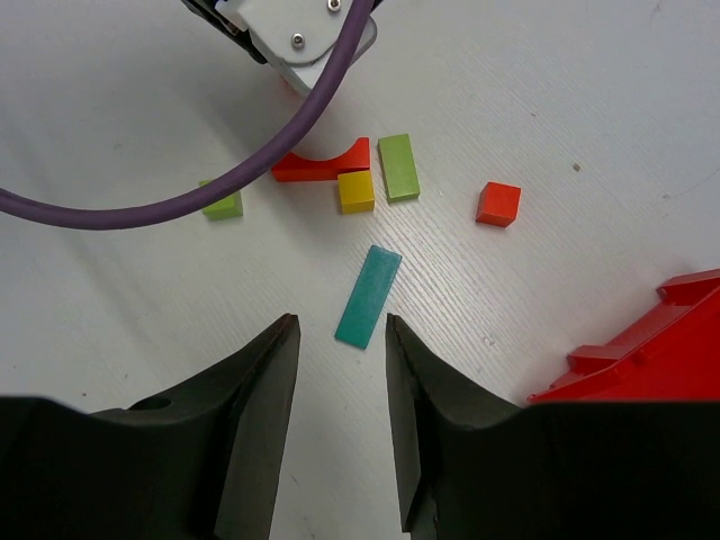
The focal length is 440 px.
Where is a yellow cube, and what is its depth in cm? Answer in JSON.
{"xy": [353, 185], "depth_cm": 32.9}
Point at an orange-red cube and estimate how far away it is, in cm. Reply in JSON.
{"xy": [498, 205], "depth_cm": 32.5}
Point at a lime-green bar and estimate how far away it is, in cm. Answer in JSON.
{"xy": [396, 151], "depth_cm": 34.4}
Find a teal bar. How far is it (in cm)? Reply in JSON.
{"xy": [376, 278], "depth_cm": 33.3}
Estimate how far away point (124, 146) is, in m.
0.36
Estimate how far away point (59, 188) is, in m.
0.36
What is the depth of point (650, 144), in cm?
35.3
